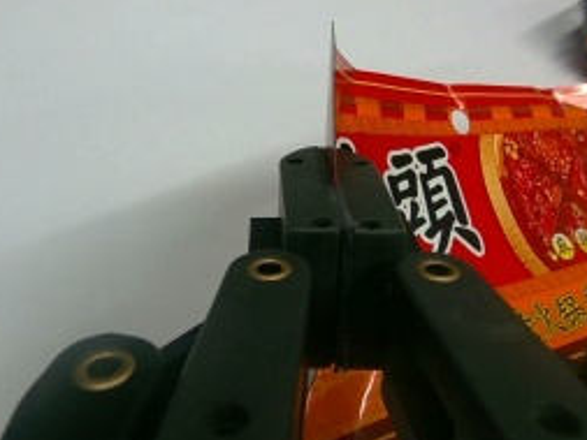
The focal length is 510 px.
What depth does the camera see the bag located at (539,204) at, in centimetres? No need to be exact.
It's roughly 15 cm from the lens.
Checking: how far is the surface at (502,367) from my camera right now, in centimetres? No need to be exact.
That's 6 cm.
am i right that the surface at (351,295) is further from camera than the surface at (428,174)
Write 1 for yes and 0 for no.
0
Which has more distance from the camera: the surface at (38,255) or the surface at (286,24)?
The surface at (286,24) is the farther one.
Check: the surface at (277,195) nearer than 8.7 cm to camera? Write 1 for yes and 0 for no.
0
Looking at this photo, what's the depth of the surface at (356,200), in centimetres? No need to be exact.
Around 10 cm.
